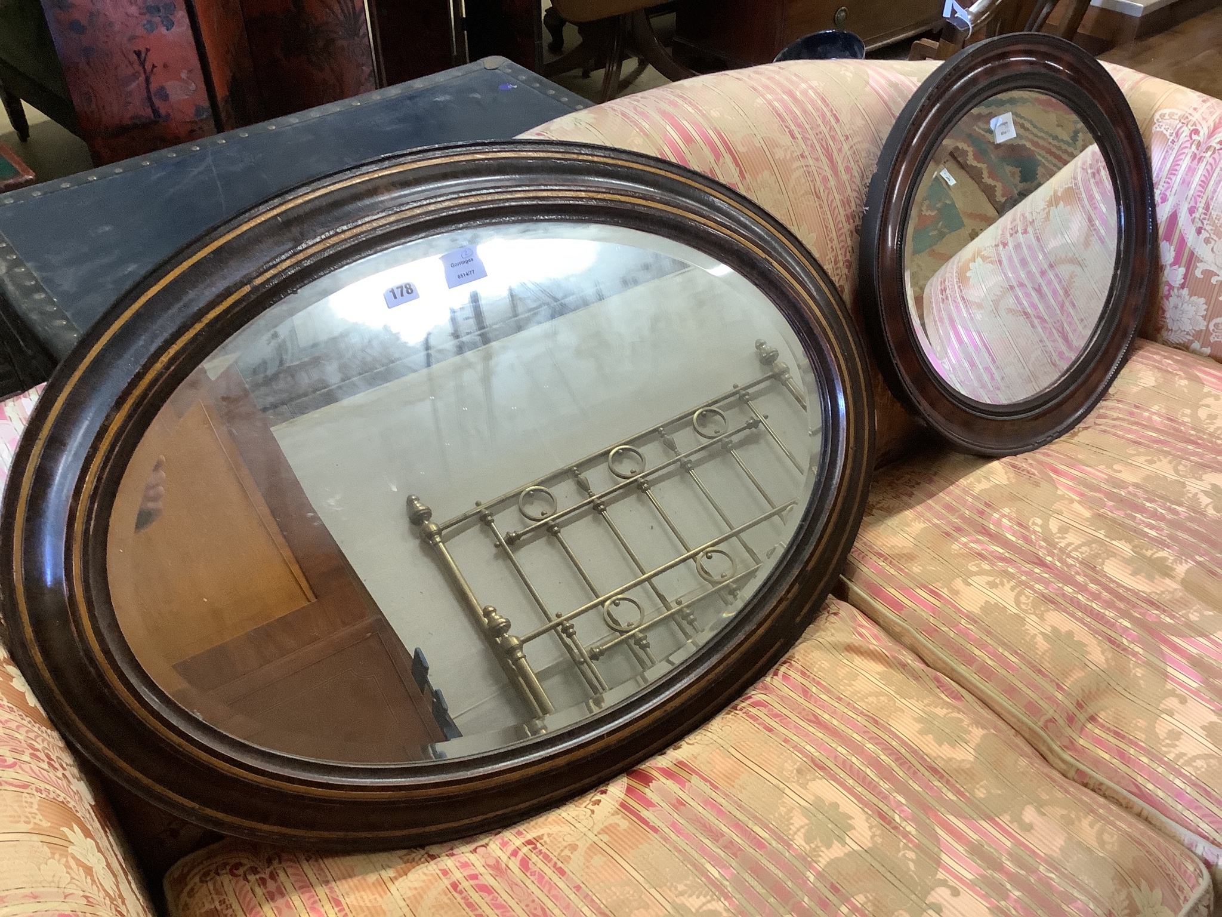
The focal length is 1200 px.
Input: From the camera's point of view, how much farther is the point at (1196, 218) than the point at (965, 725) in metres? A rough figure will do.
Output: 0.4 m
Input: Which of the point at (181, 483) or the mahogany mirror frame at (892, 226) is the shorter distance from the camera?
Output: the point at (181, 483)
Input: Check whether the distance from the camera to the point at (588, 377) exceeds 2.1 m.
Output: no
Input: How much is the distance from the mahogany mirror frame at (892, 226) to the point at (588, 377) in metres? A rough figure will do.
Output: 0.5 m
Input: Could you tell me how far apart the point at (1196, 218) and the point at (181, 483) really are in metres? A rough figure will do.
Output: 1.5 m
